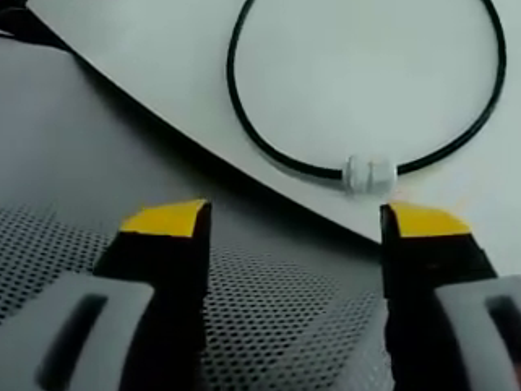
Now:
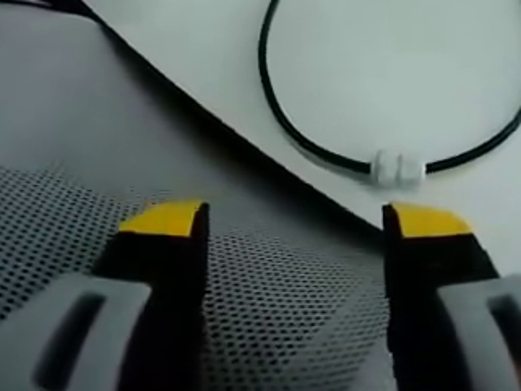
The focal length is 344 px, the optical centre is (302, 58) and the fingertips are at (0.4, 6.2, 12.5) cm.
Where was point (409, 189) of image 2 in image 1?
[382, 192]
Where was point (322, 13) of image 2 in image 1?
[286, 30]
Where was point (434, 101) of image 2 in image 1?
[399, 106]
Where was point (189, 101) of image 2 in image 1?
[161, 123]
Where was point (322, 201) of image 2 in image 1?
[296, 210]
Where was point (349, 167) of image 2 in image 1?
[321, 176]
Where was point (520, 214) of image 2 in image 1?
[494, 209]
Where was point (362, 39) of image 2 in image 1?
[326, 52]
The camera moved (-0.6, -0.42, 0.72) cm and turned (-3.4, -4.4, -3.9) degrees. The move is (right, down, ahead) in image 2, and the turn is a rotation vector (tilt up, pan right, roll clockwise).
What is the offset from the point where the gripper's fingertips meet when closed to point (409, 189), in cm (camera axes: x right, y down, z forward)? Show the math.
Match in image 1: (382, 192)
Lens distortion: too large to triangulate
Depth by eye ≈ 19.3 cm
Right of the camera ≈ 6.6 cm
Down from the camera ≈ 8.1 cm
Offset = (right, down, depth) − fingertips = (6.6, 8.1, 19.3) − (0.4, 6.2, 12.5) = (6.2, 1.9, 6.8) cm
Between the fingers? no
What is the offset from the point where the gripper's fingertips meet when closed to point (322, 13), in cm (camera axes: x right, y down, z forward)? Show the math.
Match in image 1: (286, 30)
Lens distortion: small
Without the rotation = (286, 30) rotated by (3.4, 4.4, 3.9) degrees = (315, 9)
Parallax in x = 315 − 322 = -7 px, too small to triangulate
Depth by eye ≈ 28.3 cm
Right of the camera = (x − centre x) × depth / focal length = (322 − 302) × 28.3 / 344 = 1.6 cm
Down from the camera = (y − centre y) × depth / focal length = (13 − 58) × 28.3 / 344 = -3.7 cm
Offset = (right, down, depth) − fingertips = (1.6, -3.7, 28.3) − (0.4, 6.2, 12.5) = (1.2, -9.9, 15.8) cm
Between the fingers? no
